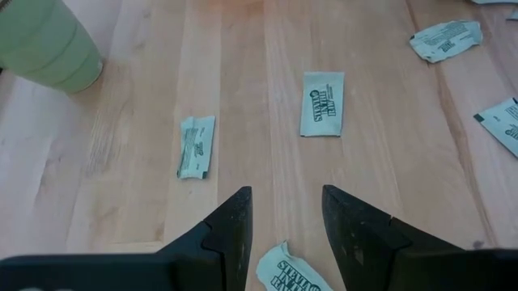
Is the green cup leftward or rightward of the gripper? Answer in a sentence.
The green cup lies to the gripper's left.
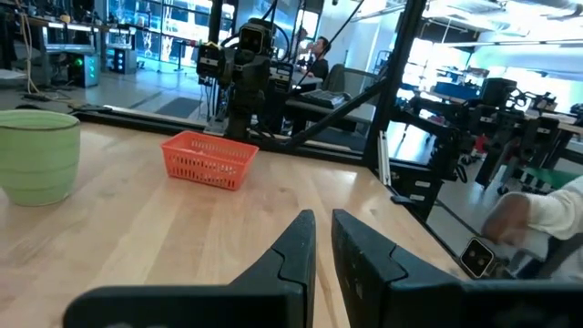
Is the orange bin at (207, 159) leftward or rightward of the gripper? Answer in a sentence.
The orange bin lies to the gripper's left.
